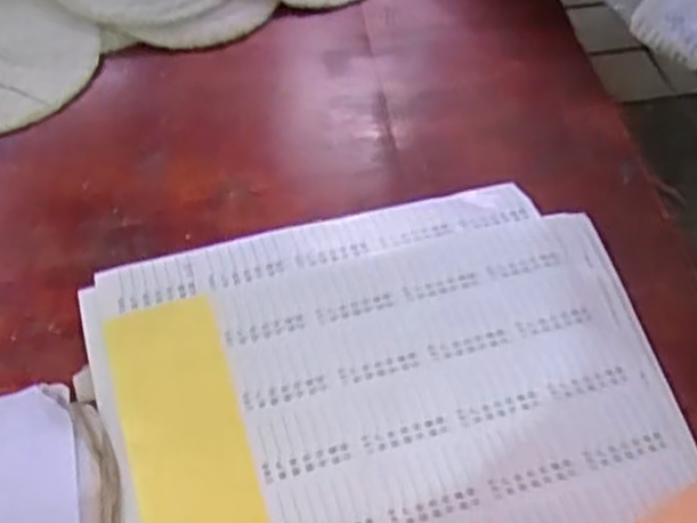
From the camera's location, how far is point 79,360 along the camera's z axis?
0.499m

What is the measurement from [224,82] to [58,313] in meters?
0.243

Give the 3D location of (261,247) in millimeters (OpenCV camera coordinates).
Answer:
(-61, -10, 552)

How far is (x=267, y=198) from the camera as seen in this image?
590mm

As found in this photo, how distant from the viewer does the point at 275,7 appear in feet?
2.372

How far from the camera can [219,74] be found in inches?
25.96

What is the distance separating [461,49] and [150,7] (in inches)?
10.83

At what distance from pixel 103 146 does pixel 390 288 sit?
0.830 feet

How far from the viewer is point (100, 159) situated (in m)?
0.601

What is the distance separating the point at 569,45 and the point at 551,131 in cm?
12.1

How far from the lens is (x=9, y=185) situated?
581mm

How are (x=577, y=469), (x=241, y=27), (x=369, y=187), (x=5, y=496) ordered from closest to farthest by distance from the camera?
(x=5, y=496)
(x=577, y=469)
(x=369, y=187)
(x=241, y=27)

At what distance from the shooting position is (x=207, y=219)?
1.916ft

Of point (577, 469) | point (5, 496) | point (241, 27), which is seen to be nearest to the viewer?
point (5, 496)

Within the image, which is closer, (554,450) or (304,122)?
(554,450)

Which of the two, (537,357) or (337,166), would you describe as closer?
(537,357)

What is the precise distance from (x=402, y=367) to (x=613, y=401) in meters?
0.130

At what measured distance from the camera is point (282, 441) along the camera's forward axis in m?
0.467

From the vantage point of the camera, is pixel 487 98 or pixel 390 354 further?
pixel 487 98

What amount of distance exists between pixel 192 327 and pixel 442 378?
162 millimetres

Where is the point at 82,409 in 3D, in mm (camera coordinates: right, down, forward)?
(-158, 88, 465)

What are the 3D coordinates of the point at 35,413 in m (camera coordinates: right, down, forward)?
(-0.183, 0.089, 0.455)

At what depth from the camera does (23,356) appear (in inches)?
19.75
